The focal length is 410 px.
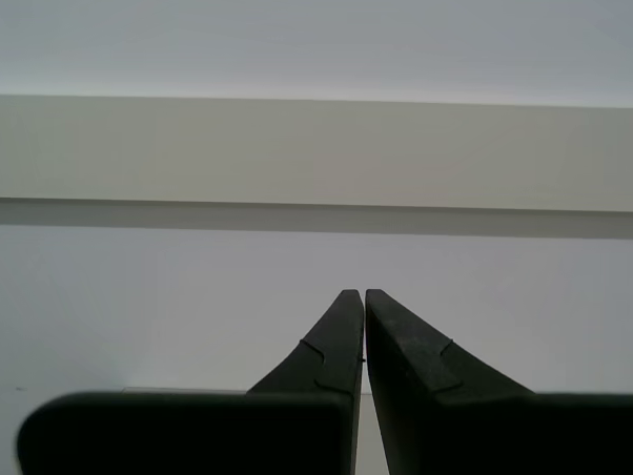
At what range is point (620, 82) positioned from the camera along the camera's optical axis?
428mm

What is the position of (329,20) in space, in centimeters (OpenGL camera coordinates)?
(1.3, 21.4, -40.7)

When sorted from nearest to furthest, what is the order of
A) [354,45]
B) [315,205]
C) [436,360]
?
[436,360] < [354,45] < [315,205]

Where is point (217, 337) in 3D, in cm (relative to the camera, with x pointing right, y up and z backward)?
(-13.5, -13.6, -56.3)

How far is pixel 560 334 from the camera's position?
0.558 metres

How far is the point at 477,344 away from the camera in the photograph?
0.561m

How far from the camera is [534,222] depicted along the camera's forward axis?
504mm

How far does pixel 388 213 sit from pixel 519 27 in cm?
23.4

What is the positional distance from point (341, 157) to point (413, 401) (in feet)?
1.257

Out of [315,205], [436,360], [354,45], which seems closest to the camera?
[436,360]

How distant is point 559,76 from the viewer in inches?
16.78

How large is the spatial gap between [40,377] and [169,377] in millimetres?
179

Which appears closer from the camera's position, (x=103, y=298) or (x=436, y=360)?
(x=436, y=360)

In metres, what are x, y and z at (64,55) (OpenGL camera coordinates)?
(-0.254, 0.184, -0.418)

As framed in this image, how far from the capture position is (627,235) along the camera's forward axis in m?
0.513

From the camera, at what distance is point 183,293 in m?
0.536

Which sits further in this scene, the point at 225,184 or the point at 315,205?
the point at 315,205

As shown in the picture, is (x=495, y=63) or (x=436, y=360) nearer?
(x=436, y=360)

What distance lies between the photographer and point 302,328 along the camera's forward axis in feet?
1.832

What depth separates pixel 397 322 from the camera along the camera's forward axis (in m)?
0.083

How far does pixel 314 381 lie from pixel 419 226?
1.523ft

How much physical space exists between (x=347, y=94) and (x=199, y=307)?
32.5cm

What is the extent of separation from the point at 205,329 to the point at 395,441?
51.6 cm
